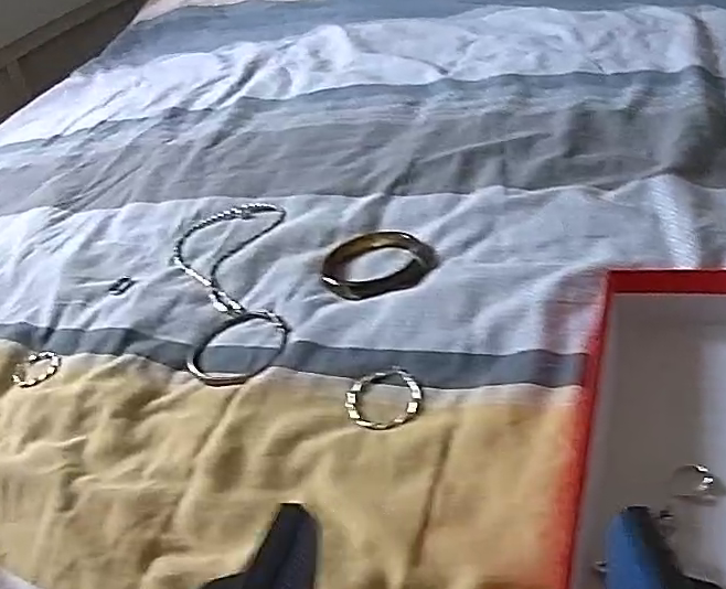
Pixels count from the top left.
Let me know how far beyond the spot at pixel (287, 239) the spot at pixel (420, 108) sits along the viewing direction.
Something like 6.2 in.
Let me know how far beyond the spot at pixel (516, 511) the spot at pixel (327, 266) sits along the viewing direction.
Something like 8.1 in.
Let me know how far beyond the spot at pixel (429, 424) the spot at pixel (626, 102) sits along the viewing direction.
Something like 9.9 in.
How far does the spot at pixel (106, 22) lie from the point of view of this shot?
Approximately 84.7 in.
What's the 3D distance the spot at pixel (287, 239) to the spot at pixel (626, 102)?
It comes to 13.5 in.
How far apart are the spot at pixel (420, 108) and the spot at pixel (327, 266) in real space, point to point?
I get 10.9 in.
